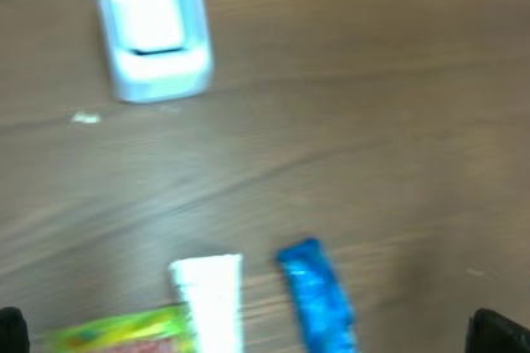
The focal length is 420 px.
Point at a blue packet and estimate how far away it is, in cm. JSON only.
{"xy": [318, 293], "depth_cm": 44.8}
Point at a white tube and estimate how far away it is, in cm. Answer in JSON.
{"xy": [206, 278], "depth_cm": 41.3}
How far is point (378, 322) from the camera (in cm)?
49.1
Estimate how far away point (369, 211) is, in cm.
51.5
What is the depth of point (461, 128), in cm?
57.8
